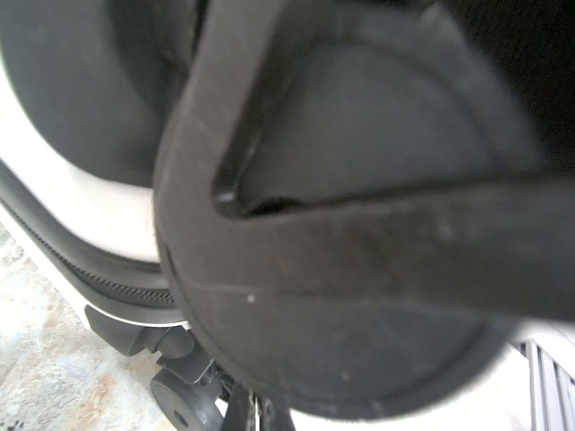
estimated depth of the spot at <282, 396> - 4.6 centimetres
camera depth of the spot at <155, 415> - 14.7 centimetres
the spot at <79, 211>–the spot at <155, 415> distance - 15.1 centimetres
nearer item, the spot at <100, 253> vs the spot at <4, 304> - The spot at <100, 253>
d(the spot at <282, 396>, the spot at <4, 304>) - 21.3 centimetres
